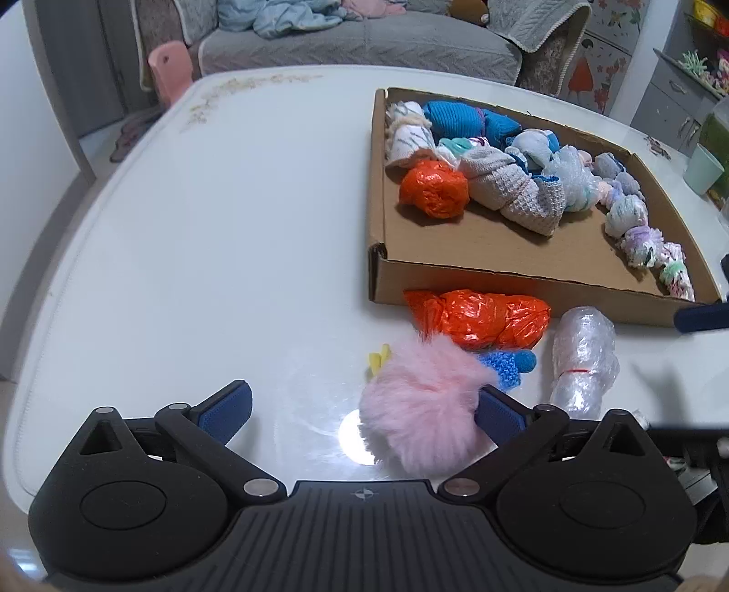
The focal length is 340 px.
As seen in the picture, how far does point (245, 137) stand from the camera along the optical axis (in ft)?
1.008

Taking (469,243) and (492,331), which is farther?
(469,243)

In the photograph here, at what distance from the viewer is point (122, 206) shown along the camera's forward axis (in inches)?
10.15

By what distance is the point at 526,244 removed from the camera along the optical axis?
23.9 centimetres

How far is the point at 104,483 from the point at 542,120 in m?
0.414

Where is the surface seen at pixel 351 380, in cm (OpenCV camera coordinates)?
(-0.6, 3.3, 18.7)

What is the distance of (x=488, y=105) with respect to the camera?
0.284 metres

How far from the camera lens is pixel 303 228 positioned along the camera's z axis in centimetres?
24.2

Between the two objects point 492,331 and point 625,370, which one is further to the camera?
point 625,370

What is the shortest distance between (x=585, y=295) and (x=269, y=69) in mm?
517

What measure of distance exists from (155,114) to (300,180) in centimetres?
165.4

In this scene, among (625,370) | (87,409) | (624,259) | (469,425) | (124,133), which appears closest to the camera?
(469,425)

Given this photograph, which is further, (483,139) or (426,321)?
(483,139)

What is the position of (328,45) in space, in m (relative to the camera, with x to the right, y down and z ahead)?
(-0.107, -0.842, 0.826)

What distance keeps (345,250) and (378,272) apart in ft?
0.194

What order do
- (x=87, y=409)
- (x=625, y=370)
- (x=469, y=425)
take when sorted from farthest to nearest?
(x=625, y=370) > (x=87, y=409) > (x=469, y=425)

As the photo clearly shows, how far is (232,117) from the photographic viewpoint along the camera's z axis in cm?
33.3

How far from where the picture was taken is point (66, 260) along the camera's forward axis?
225 mm

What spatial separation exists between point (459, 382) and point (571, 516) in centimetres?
9.5

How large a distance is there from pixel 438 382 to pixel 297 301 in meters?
0.104

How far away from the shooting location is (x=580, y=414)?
0.147m

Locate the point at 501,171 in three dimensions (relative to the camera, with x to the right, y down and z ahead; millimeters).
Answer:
(99, -106, 220)

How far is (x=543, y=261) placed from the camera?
9.13 inches
